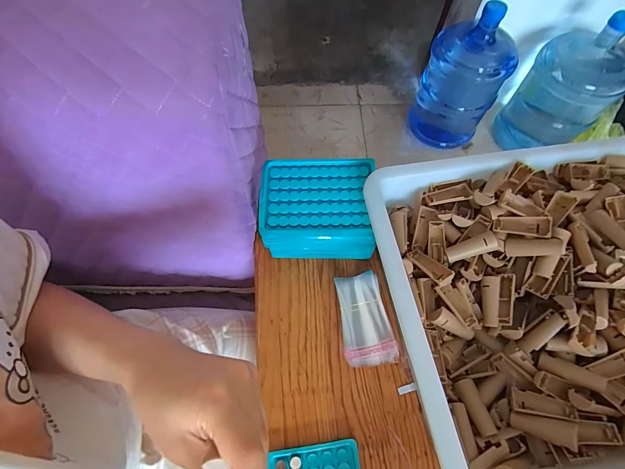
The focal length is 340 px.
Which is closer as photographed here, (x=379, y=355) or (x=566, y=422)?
(x=566, y=422)

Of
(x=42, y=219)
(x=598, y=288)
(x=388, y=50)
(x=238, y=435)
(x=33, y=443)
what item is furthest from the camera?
(x=388, y=50)

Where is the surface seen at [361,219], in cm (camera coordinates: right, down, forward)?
(5.4, -1.7, 37.7)

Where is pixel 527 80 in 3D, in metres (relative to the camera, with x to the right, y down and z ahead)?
(0.726, -0.521, 1.144)

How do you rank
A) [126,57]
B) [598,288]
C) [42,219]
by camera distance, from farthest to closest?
1. [42,219]
2. [598,288]
3. [126,57]

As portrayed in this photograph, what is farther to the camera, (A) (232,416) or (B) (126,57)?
(B) (126,57)

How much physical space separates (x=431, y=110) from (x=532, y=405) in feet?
3.661

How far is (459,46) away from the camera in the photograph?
1070mm

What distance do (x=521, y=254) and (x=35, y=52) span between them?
0.469 meters

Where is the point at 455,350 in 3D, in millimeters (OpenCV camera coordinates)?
(145, 119, 346)

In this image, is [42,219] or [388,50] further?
[388,50]

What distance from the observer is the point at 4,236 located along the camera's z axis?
27.4 cm

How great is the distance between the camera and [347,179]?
0.396 m

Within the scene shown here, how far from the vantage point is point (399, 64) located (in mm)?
1469

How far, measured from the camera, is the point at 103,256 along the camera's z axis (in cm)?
43.8

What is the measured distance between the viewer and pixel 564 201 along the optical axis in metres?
0.363

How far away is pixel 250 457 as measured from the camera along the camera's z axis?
17.4 centimetres

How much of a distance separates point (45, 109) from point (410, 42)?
1655mm

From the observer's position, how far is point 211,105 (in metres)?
0.281

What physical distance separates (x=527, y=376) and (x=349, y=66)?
1.405 m

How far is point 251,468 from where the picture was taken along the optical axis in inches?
6.75

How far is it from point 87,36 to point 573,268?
1.606ft

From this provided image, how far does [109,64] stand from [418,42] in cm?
161.5
